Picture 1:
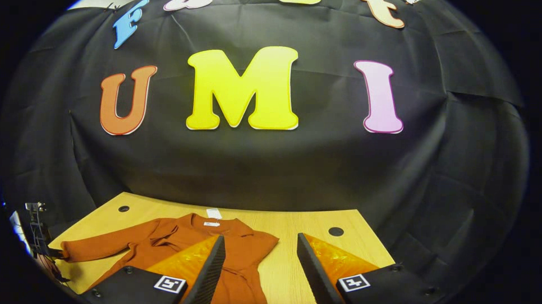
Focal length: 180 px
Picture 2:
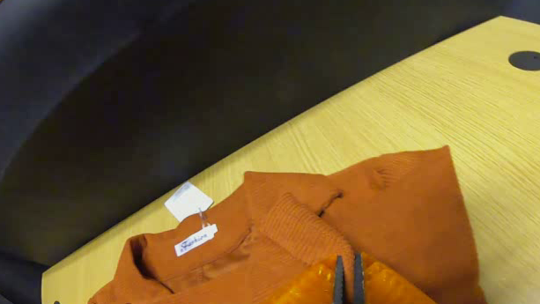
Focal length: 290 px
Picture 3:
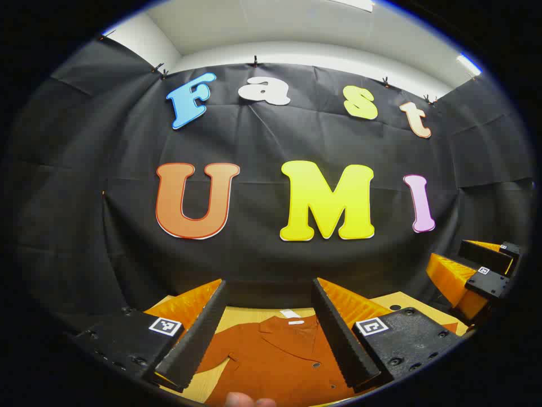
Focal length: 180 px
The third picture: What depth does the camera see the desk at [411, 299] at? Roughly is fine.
50 centimeters.

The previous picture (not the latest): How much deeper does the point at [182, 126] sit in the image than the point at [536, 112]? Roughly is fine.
13 centimeters.

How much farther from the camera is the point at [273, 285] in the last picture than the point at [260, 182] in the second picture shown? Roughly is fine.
32 centimeters.

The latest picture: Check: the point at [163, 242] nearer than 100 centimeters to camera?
Yep.

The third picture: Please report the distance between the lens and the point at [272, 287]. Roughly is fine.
57 centimeters.

